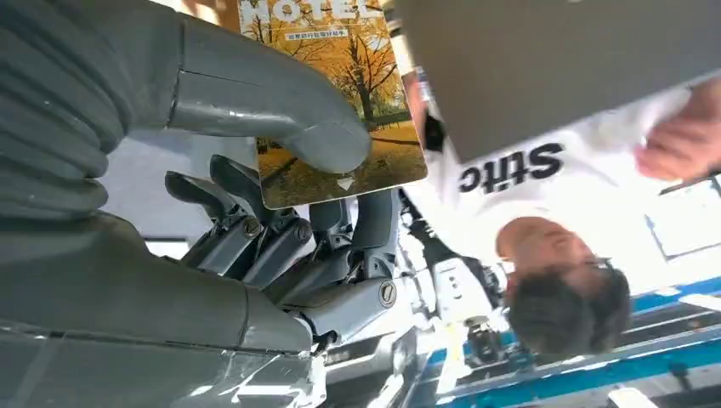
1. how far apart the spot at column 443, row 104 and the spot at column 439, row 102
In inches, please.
0.2 inches
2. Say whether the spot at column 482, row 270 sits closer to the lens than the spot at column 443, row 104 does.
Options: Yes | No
No
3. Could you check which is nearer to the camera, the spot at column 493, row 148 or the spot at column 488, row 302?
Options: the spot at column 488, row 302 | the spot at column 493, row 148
the spot at column 493, row 148
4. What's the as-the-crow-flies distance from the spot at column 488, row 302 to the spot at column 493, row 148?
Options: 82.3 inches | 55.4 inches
82.3 inches
